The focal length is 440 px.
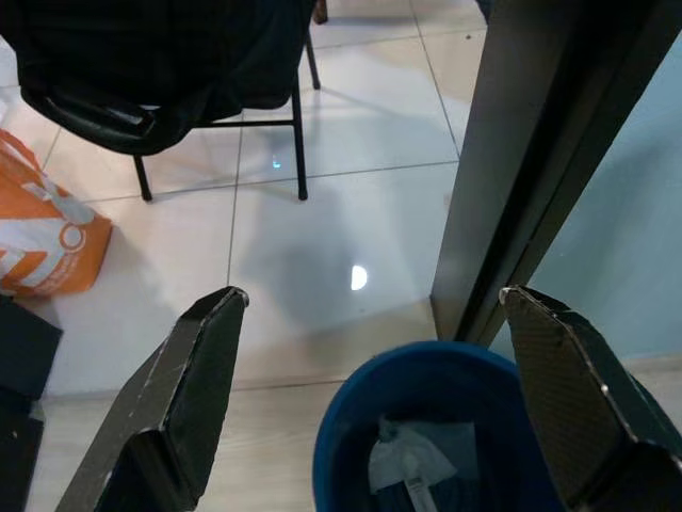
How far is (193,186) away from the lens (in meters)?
1.101

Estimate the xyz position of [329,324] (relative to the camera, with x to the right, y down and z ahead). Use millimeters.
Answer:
(-30, 143, 897)

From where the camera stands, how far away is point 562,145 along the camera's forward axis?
318mm

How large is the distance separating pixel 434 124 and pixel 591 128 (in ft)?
2.960

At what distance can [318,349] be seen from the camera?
875 millimetres

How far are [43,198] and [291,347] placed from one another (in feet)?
1.809

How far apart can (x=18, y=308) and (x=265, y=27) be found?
2.273 ft

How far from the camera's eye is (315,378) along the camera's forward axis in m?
0.848

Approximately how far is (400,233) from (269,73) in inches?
18.20

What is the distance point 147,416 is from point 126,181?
1.205 metres

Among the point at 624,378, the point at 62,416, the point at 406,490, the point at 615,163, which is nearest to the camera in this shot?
the point at 624,378

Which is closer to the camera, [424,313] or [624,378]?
[624,378]

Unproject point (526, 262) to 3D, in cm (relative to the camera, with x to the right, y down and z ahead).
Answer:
(18.4, 0.8, 43.7)

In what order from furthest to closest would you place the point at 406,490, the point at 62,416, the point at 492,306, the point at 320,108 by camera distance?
1. the point at 320,108
2. the point at 62,416
3. the point at 406,490
4. the point at 492,306

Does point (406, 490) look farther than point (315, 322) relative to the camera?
No

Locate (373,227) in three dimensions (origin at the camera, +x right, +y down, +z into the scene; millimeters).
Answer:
(67, -63, 1001)

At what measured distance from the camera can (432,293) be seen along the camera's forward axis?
886mm

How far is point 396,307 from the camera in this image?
2.965 ft

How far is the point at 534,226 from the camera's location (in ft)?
1.274

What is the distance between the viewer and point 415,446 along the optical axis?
0.698 m

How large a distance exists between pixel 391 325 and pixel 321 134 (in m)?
0.563

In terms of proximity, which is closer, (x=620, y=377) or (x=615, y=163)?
(x=620, y=377)

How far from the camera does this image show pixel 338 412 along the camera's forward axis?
1.652 ft
